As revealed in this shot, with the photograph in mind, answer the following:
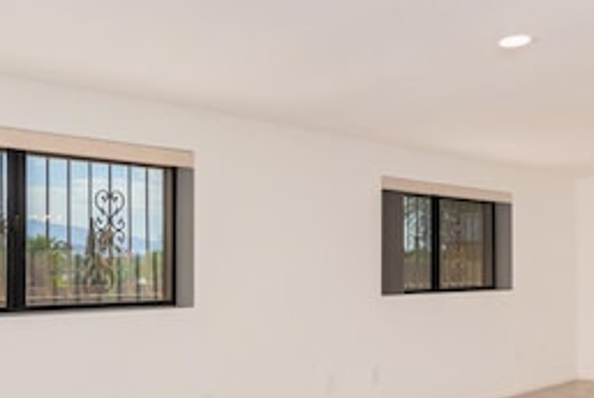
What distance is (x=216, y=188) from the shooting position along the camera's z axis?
4329mm

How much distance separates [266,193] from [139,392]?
5.07 feet

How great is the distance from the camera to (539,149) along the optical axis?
5643mm

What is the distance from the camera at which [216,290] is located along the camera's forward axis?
4263mm

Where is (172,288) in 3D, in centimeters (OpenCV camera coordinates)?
(-78, 58, 424)

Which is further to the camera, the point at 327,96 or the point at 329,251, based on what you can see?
the point at 329,251

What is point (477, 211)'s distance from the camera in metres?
6.51

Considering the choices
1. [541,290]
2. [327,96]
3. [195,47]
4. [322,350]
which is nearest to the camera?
[195,47]

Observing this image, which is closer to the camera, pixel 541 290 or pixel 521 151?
pixel 521 151

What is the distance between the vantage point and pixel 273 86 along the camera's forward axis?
3762mm

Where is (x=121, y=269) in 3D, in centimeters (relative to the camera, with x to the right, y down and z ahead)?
(-104, 44, 406)

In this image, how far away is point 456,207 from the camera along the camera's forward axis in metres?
6.27

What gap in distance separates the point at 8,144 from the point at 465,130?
3.03 metres

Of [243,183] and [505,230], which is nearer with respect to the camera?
[243,183]

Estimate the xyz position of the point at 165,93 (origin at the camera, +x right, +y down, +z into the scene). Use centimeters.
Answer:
(-74, -58, 393)

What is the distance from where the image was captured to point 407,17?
274 cm

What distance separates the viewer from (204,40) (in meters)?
3.03

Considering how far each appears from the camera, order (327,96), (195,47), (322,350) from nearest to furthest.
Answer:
1. (195,47)
2. (327,96)
3. (322,350)

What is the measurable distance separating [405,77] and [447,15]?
34.2 inches

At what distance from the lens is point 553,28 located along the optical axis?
9.27ft

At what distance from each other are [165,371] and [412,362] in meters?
2.31

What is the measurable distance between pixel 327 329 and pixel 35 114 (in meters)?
2.43

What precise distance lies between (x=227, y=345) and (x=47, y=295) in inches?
45.2
